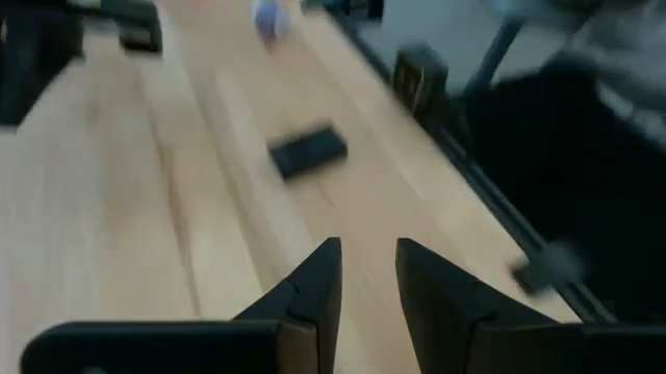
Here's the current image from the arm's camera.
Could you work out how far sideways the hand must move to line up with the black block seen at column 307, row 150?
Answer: Left by 1.4 inches.
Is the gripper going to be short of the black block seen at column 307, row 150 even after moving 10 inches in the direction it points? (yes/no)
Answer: No.
